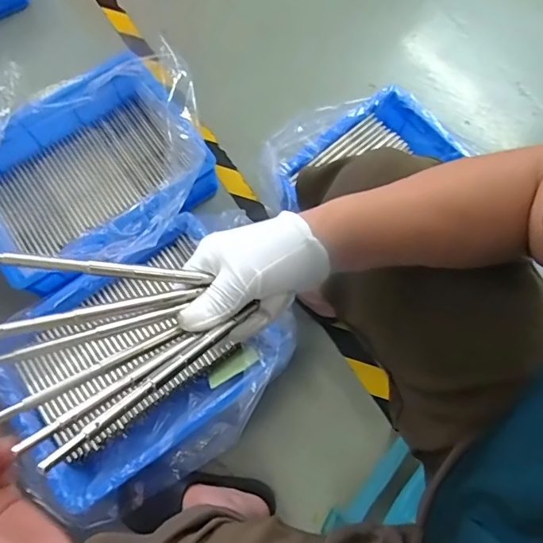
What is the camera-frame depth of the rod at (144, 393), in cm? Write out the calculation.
Edge pixels: (41, 471), (258, 302)
Actual span across the view ≈ 15.8 cm
Apparent span = √((258 − 41)² + (471 − 302)²) = 275 px
Focal length ≈ 480 px
Distance from the camera = focal length × actual span ÷ apparent span = 480 × 15.8 ÷ 275 = 27.6 cm
